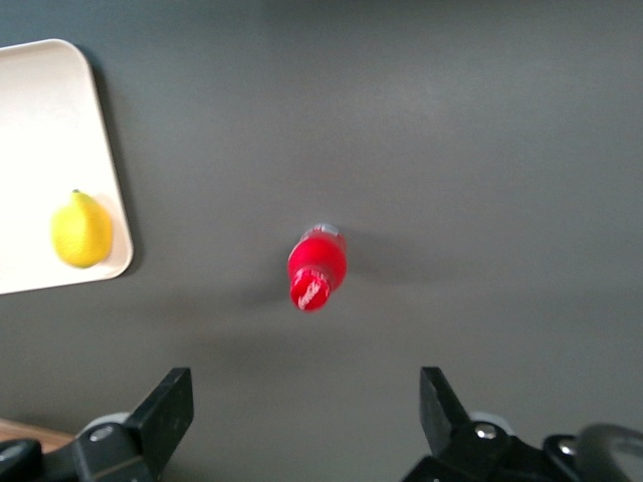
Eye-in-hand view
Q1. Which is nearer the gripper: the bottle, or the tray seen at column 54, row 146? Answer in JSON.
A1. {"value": "bottle"}

